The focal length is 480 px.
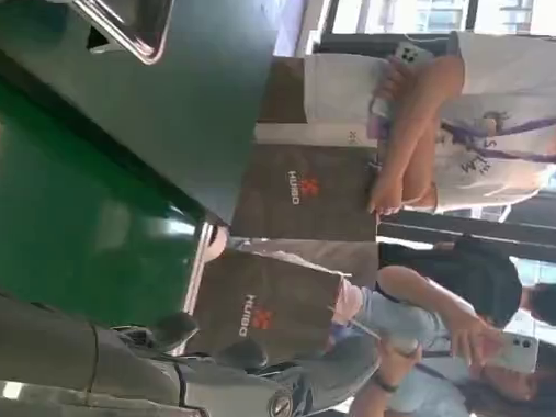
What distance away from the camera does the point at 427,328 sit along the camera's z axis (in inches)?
31.72

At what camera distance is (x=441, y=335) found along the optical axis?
0.816 meters

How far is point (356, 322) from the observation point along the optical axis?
0.819 m

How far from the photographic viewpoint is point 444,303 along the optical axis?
0.819 m

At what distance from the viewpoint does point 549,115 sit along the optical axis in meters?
0.848

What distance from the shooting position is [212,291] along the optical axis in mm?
822
